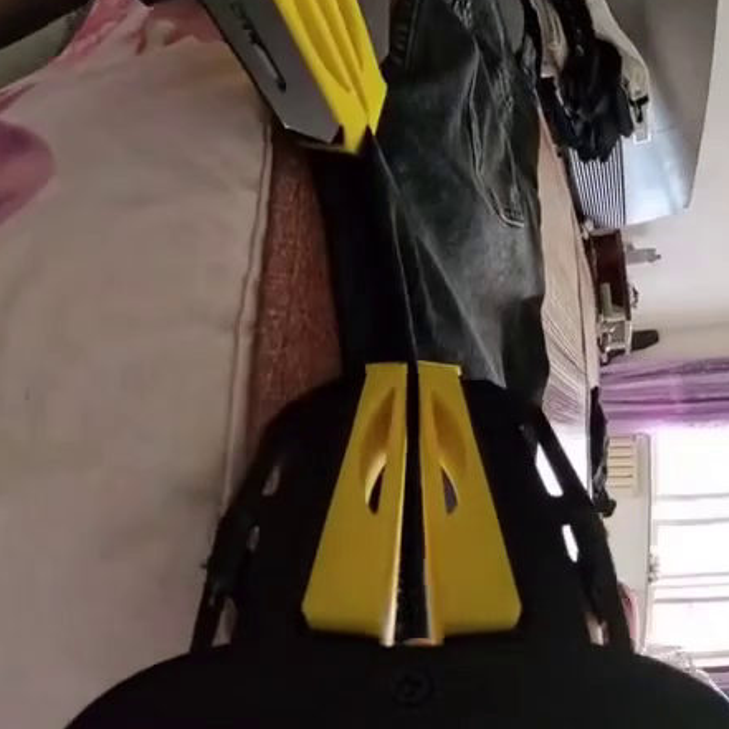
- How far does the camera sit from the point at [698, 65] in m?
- approx. 1.190 m
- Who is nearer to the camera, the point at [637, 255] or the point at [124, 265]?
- the point at [124, 265]
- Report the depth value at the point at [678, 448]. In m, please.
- approx. 3.847 m
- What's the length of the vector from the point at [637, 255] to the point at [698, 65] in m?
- approx. 1.472 m
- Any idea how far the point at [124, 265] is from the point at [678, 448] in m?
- approx. 4.882 m
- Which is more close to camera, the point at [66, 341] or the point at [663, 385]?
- the point at [66, 341]
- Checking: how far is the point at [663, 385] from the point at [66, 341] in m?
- approx. 4.694 m
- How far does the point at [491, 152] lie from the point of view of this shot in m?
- approx. 0.365 m
